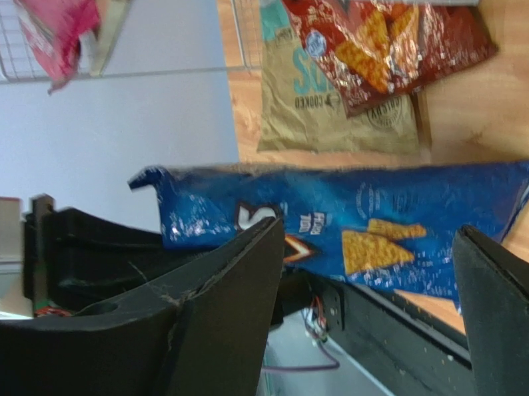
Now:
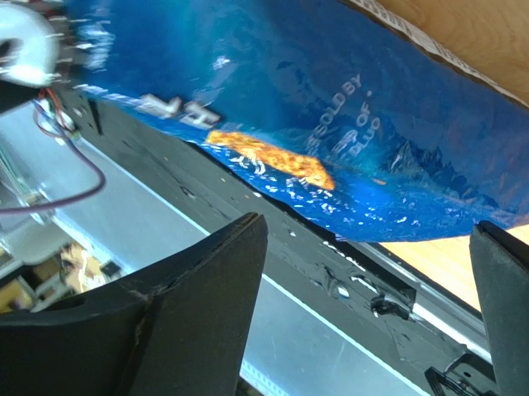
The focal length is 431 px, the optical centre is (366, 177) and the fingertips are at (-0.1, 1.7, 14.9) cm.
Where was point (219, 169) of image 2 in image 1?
[423, 339]
